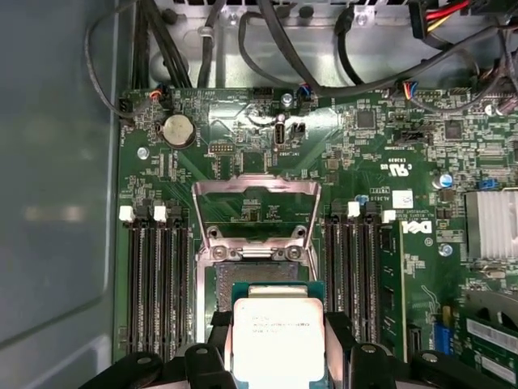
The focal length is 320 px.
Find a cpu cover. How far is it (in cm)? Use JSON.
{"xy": [235, 186], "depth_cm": 20.6}
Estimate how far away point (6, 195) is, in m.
0.12
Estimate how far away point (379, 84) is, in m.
0.20
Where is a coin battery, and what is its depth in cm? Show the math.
Location: (179, 129)
Edge pixels: (165, 118), (191, 144)
Span in pixels = √((191 − 165)² + (144 − 118)²) = 37 px
Real span ≈ 2.3 cm
Depth = focal length × real span / span in pixels = 320 × 2.3 / 37 = 19.9 cm
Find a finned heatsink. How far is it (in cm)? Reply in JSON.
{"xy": [493, 228], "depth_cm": 19.4}
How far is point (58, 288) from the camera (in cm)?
15.0
